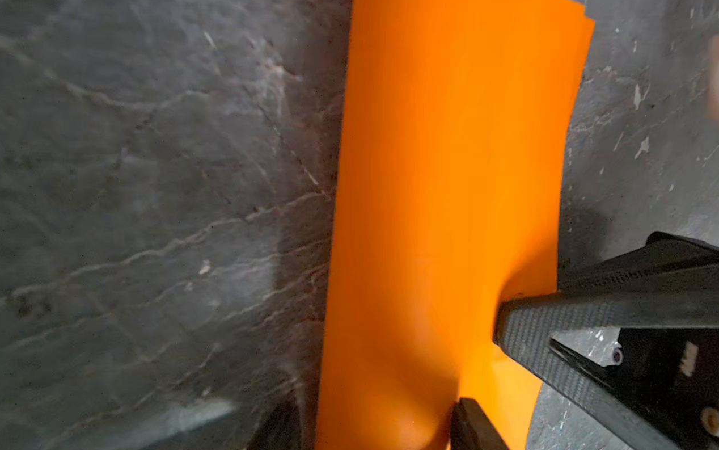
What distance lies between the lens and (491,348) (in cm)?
12.3

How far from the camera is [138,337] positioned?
7.6 cm

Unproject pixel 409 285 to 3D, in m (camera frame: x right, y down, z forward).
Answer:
(0.011, 0.012, 0.082)

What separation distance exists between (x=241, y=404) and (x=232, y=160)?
5.4 cm

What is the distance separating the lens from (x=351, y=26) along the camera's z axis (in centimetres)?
7.7

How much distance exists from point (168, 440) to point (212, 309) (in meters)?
0.029

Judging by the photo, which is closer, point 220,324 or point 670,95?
point 220,324

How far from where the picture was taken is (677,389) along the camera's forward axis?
120 mm

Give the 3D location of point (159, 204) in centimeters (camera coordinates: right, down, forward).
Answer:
(-3.6, -0.4, 7.0)

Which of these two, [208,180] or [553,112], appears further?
[553,112]

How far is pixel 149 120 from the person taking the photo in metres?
0.066

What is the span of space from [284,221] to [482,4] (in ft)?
0.198

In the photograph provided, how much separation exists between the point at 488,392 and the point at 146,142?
0.121m

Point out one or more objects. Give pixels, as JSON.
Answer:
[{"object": "paper", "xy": [447, 150]}]

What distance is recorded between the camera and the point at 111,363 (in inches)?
2.96

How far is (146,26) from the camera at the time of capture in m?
0.061

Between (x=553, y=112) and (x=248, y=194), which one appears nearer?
(x=248, y=194)

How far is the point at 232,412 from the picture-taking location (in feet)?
0.303
